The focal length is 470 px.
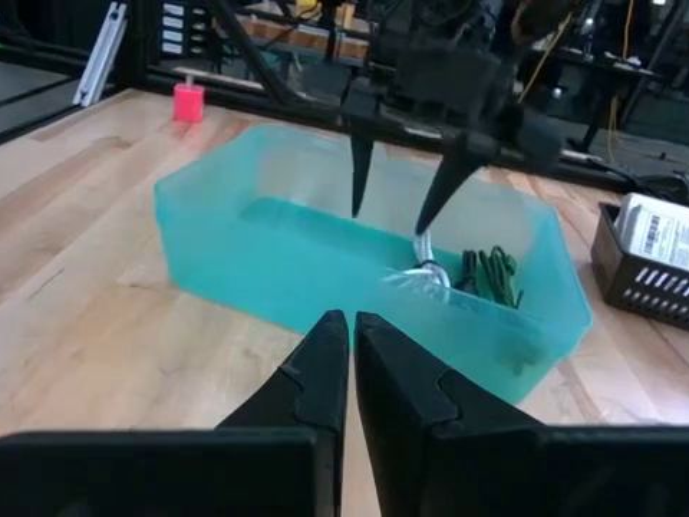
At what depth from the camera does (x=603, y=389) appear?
1.004 ft

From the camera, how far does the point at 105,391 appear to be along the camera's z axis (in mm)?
220

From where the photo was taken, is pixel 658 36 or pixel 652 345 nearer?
pixel 652 345

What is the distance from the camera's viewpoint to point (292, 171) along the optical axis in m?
0.420

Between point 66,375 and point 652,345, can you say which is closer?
point 66,375

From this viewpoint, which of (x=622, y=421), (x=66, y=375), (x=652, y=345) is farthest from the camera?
(x=652, y=345)

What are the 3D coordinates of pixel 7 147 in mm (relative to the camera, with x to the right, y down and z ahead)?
(-315, -104, 414)

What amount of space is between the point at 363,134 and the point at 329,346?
261 mm

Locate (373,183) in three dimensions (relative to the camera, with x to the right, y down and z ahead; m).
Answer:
(0.025, -0.065, 0.408)

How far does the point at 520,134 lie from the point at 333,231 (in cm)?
16.7

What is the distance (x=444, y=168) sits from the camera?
34.0cm

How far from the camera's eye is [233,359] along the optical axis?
0.842ft

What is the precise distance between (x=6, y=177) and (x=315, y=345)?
40.4cm

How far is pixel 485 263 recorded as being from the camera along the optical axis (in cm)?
38.4

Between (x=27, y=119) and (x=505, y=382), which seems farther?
(x=27, y=119)

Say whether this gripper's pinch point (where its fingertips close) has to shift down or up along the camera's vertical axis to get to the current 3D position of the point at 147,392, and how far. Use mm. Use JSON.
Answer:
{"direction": "down", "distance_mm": 49}

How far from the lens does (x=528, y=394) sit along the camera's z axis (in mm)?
288

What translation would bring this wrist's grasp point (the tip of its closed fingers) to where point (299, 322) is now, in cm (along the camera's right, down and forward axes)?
(-3.2, 2.1, 17.5)

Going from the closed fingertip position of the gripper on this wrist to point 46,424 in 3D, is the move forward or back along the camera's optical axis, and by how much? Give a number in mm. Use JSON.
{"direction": "forward", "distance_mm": 88}

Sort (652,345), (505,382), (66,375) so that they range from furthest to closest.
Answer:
(652,345) → (505,382) → (66,375)

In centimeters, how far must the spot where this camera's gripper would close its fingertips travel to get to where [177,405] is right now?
15.1

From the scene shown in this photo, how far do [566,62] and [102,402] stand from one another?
4212mm

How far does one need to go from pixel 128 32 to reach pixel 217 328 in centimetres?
51.6

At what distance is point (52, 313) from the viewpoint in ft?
0.833

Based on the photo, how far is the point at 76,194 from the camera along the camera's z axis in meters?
0.368

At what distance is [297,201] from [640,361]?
0.971ft

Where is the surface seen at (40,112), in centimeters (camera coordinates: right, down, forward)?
(-34.0, -16.3, 49.8)
